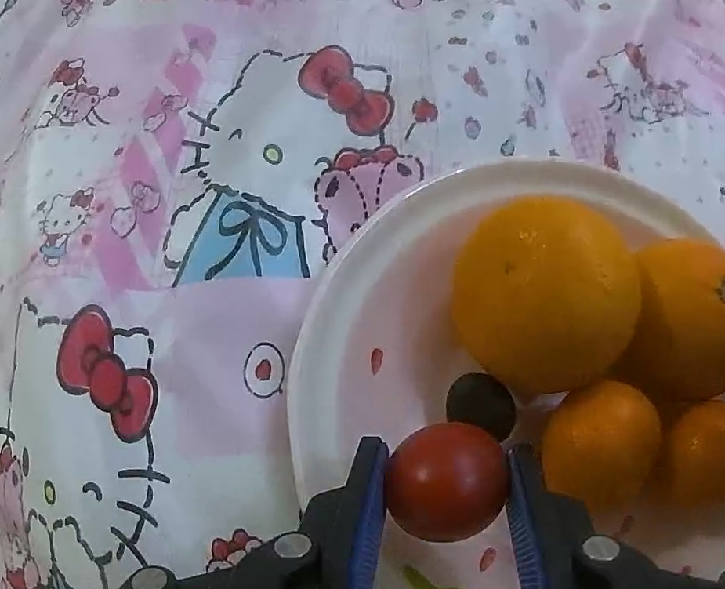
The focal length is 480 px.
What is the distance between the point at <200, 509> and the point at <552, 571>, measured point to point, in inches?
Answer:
Close to 4.6 inches.
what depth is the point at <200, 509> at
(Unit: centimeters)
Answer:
Depth: 14.3 centimeters.
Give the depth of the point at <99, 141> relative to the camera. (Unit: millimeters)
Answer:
Its depth is about 194 millimeters.
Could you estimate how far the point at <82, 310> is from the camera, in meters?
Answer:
The point at <82, 310> sits about 0.155 meters away.
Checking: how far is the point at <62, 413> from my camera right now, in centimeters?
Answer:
13.8 centimeters or so.
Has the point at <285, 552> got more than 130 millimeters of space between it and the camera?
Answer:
no
